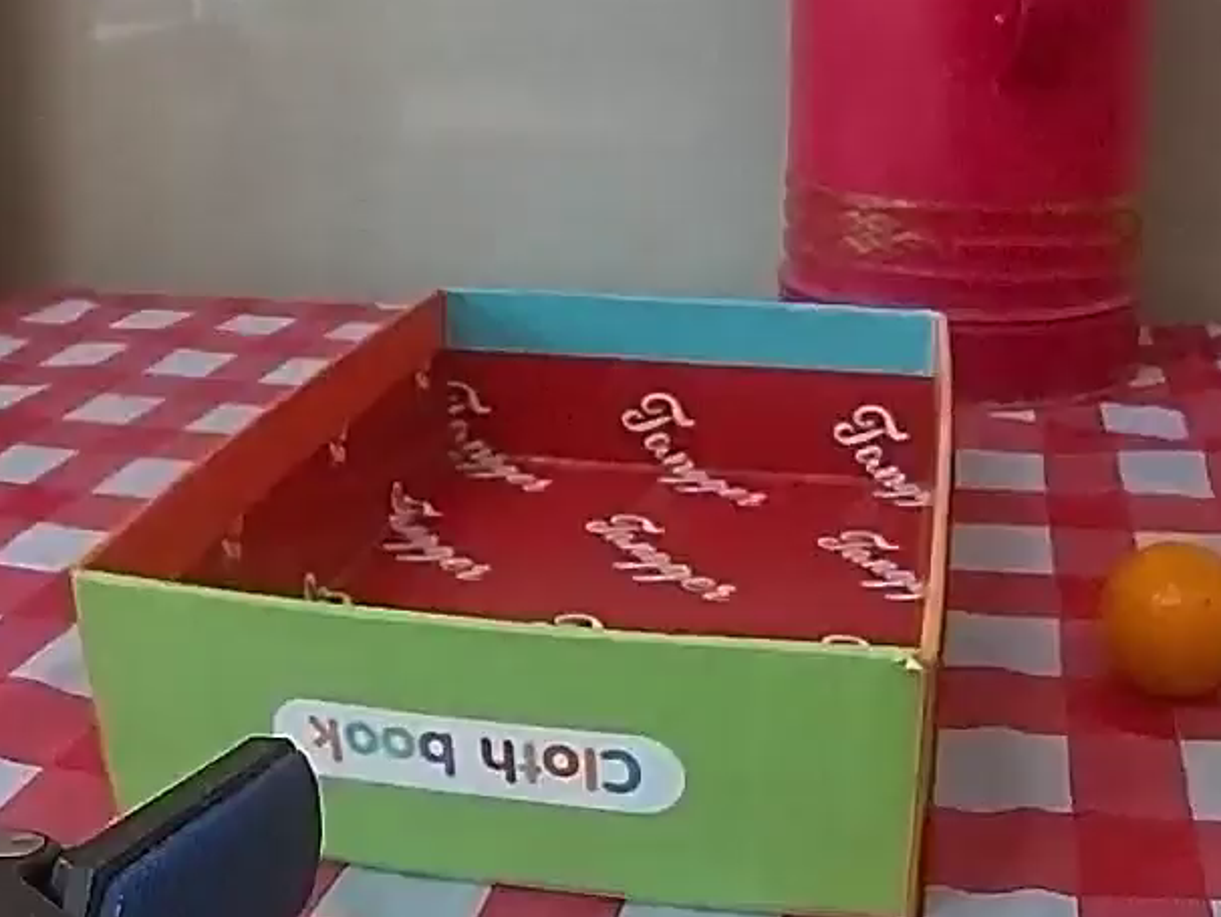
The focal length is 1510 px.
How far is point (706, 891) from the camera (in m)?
0.26
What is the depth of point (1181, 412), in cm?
54.9
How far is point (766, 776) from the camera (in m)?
0.25
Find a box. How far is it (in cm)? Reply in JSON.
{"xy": [520, 676], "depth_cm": 24.8}
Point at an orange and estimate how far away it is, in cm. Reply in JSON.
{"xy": [1181, 603], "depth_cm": 33.5}
